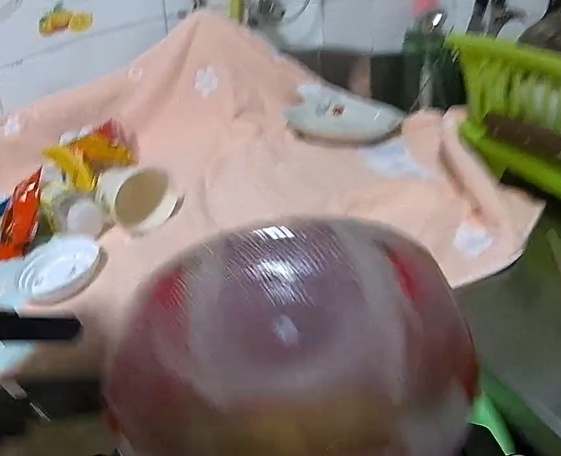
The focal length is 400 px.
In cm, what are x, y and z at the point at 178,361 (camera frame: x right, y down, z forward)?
(-1.7, 2.1, 6.0)

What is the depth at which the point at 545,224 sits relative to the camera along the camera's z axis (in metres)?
0.363

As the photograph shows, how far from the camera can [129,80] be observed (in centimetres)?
64.6

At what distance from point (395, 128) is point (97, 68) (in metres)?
0.525

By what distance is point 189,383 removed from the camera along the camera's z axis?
58 mm

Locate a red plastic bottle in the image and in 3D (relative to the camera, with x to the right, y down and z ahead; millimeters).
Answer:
[294,364], at (2, 20, 57)

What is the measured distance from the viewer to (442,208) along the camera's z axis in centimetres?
37.6

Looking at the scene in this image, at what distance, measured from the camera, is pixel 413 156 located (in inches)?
20.60

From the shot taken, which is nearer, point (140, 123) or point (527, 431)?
point (527, 431)

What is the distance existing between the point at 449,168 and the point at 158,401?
18.51 inches

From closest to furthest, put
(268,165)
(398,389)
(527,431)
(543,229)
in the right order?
(398,389), (527,431), (543,229), (268,165)

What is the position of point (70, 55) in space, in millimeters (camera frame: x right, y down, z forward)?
(-375, -320, 601)

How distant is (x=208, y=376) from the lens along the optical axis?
5.8cm

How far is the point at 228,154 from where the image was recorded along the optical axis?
0.567 metres

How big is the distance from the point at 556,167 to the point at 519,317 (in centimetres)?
18.5

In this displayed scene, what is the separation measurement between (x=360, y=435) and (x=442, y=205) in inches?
14.35

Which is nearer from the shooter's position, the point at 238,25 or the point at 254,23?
the point at 238,25

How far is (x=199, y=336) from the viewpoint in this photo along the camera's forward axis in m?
0.062
